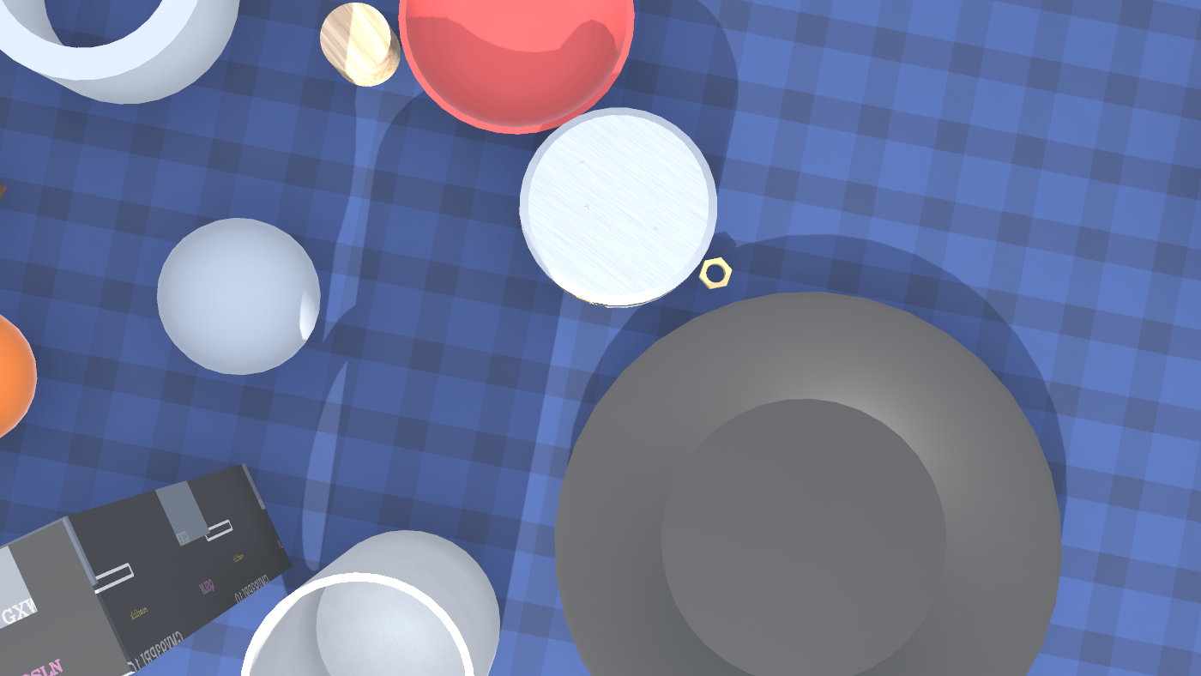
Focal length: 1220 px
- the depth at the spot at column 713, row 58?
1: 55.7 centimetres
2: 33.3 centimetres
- 1
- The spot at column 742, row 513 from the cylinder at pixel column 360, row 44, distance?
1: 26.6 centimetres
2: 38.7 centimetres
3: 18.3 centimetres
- 1
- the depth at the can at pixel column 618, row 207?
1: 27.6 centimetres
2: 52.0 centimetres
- 2
